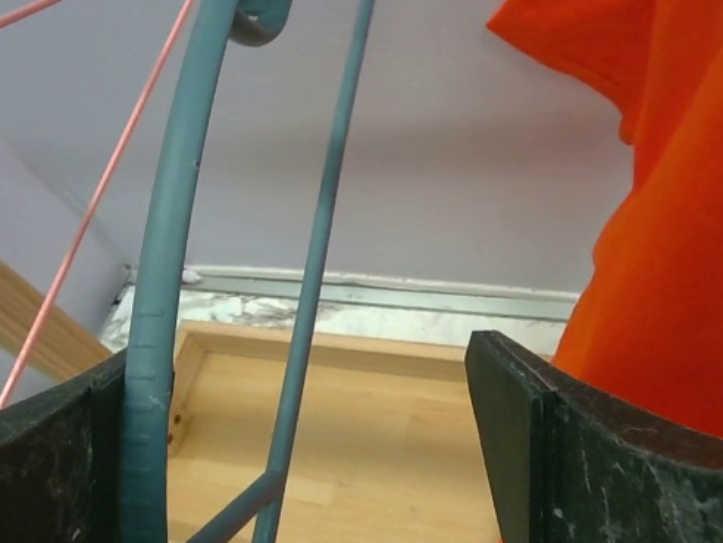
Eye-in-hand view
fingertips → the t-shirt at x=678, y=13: 238 mm.
